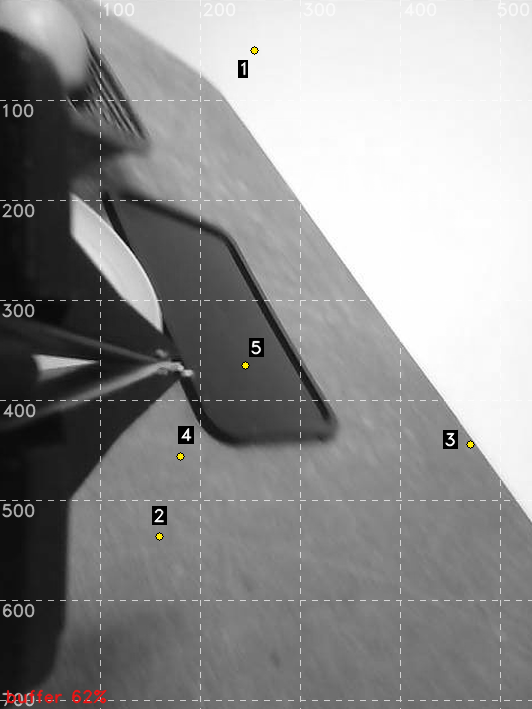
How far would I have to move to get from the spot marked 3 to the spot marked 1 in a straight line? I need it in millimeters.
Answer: ~827 mm
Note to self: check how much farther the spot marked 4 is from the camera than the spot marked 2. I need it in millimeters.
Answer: ~46 mm
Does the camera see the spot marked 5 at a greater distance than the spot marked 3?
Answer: No
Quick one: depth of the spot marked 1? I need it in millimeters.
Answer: ~996 mm
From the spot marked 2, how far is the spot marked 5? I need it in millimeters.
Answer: ~177 mm
